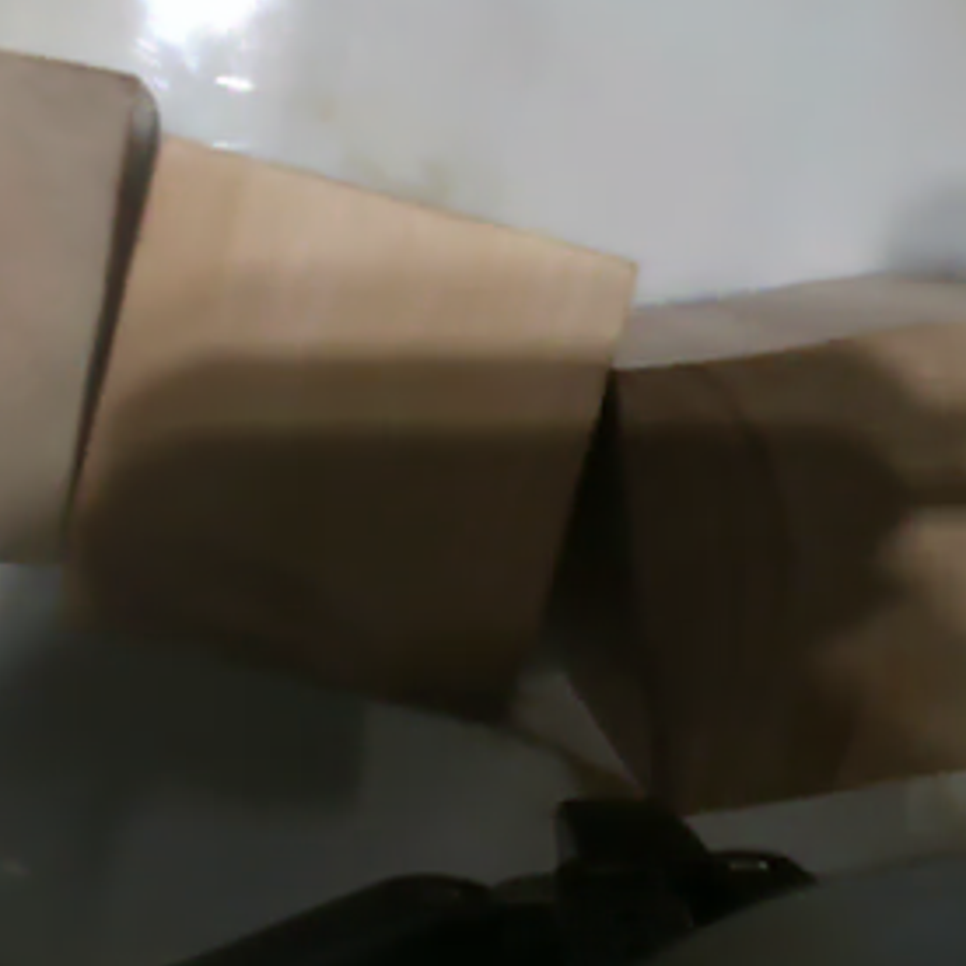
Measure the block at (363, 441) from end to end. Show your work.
Physical span: about 5.7 cm
Opposite edges: (105, 374), (572, 496)
Apparent span = sqrt((572 - 105)^2 + (496 - 374)^2) = 483 px
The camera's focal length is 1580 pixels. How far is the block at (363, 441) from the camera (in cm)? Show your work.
Depth = focal length * physical span / apparent span = 1580 * 5.7 / 483 = 18.6 cm
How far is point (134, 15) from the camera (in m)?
0.232
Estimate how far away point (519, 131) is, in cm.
24.0
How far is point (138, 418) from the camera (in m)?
0.184
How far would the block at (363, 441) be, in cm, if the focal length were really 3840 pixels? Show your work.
Depth = focal length * physical span / apparent span = 3840 * 5.7 / 483 = 45.3 cm
